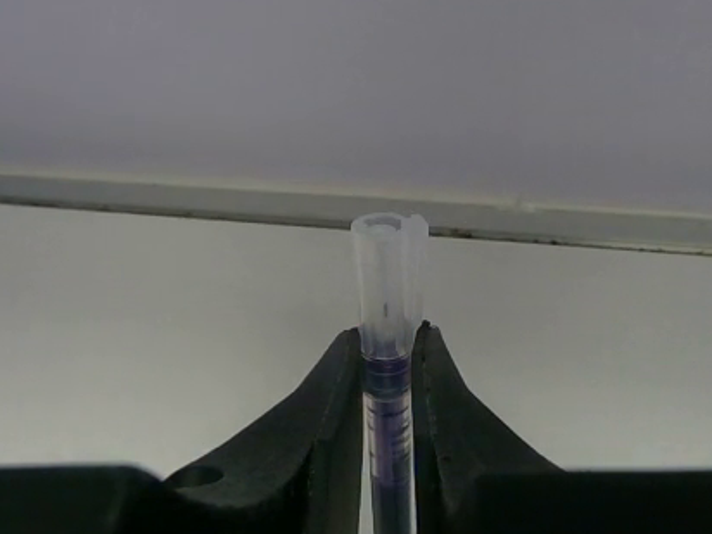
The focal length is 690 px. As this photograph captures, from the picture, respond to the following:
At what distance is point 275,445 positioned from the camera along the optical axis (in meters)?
0.09

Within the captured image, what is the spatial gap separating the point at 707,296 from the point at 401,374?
0.31 meters

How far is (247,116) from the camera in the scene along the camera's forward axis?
17.76 inches

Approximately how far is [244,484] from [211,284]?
404 millimetres

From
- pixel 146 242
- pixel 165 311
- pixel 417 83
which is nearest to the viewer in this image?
pixel 417 83

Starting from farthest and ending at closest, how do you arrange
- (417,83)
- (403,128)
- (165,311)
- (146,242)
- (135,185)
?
(135,185) > (146,242) > (165,311) > (403,128) > (417,83)

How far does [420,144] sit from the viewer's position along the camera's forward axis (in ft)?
1.43

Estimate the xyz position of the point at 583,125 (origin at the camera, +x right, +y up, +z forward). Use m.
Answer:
(0.132, 0.083, 0.387)

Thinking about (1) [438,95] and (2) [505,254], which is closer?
(1) [438,95]

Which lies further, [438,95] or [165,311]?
[165,311]

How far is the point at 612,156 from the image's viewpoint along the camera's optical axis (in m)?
0.40

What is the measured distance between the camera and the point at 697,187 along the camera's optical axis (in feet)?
1.34

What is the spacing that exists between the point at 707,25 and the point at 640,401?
0.20 meters

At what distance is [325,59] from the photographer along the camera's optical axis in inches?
15.47

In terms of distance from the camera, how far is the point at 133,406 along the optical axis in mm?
429

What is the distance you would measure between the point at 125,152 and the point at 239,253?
0.12 meters

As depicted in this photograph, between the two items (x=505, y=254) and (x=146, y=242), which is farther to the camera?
(x=146, y=242)

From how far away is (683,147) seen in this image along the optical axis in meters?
0.38

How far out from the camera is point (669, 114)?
36.4 cm

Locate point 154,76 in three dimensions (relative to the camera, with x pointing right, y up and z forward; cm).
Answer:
(-12.6, 12.0, 44.0)

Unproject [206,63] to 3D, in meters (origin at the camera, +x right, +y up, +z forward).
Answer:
(-0.089, 0.123, 0.418)

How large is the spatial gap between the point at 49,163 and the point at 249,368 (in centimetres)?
26.0

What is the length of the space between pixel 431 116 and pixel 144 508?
1.288ft
